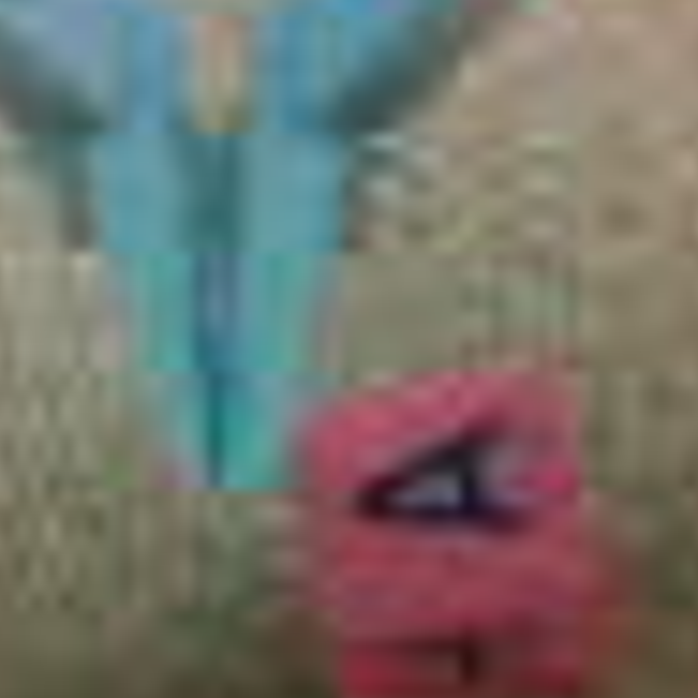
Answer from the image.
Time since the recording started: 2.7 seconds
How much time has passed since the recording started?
2.7 seconds have passed since the recording started.

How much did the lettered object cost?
Can't tell from the photo

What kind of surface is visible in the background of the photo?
It is a speckled, tan-brown surface.

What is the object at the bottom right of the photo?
A pinkish-red lettered block

What's the camera depth reading for pixel (586, 66), in centimetres? Number only.
26.9

In this photo, does the pink block at (438, 556) lie less than 10 centimeters from the point the shot was taken from? (yes/no)
No.

